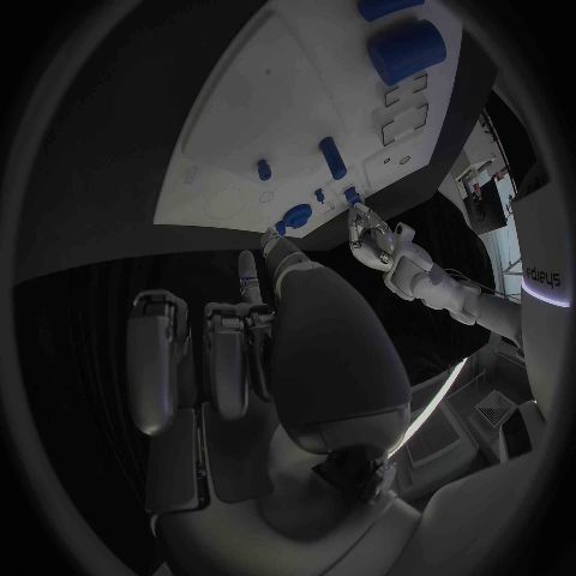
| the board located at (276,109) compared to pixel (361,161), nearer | The board located at (276,109). |
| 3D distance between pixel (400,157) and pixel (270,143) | 24.2 cm. |
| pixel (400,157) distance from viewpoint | 20.4 cm. |
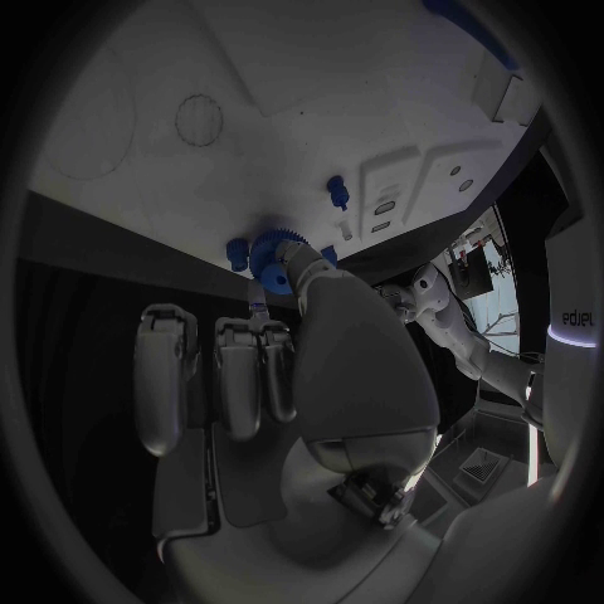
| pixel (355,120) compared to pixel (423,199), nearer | Pixel (355,120). |
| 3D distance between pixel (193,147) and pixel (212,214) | 4.9 cm. |
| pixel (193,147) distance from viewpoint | 6.3 cm. |
